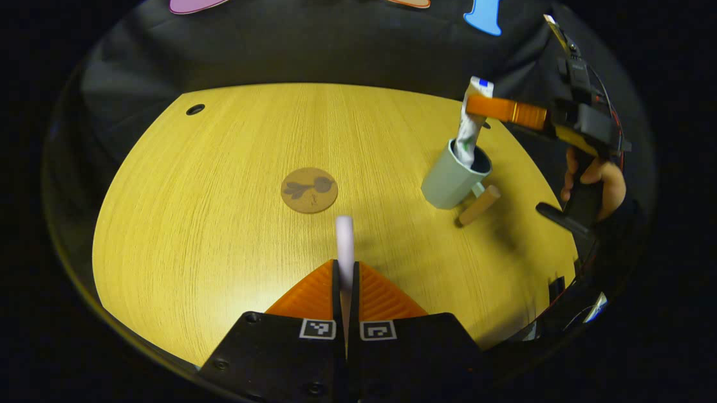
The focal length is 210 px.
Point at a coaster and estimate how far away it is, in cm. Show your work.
Pixel: (310, 185)
Edges: (280, 190), (337, 190)
Span in the image = 337 - 280 = 57 px
Physical span ≈ 7.9 cm
Depth = focal length × physical span / span in the image = 210 × 7.9 / 57 = 29.1 cm
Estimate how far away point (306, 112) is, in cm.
40.4
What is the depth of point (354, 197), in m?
0.29
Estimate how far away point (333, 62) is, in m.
0.51
